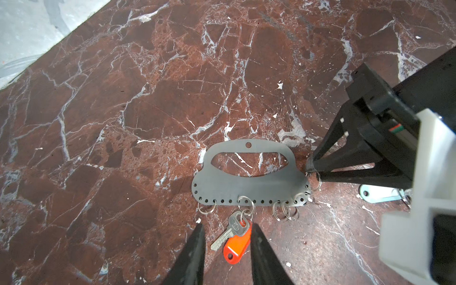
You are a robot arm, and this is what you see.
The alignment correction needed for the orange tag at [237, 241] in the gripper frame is 14 mm to the right and 97 mm down.
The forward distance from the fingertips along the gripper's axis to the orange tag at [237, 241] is 59 mm.
